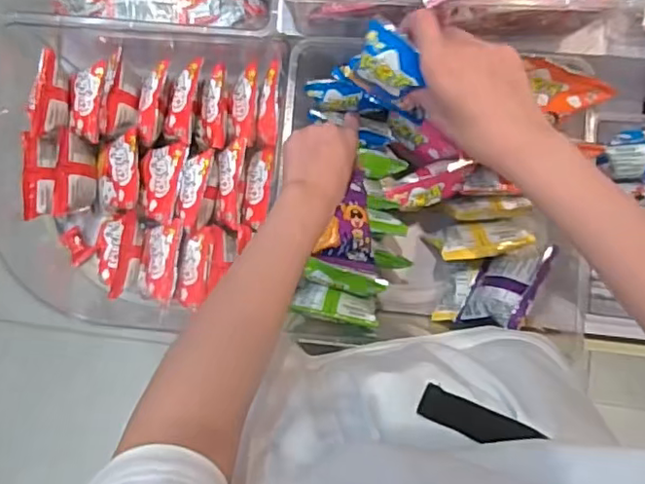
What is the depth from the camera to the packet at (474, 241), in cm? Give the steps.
Opposite edges: (427, 243), (534, 233)
True size parallel to the image plane ≈ 11.4 cm
Size in pixels = sqrt((534 - 427)^2 + (243 - 233)^2) = 107 px
Focal length ≈ 590 px
Depth = focal length * true size / size in pixels = 590 * 11.4 / 107 = 62.9 cm
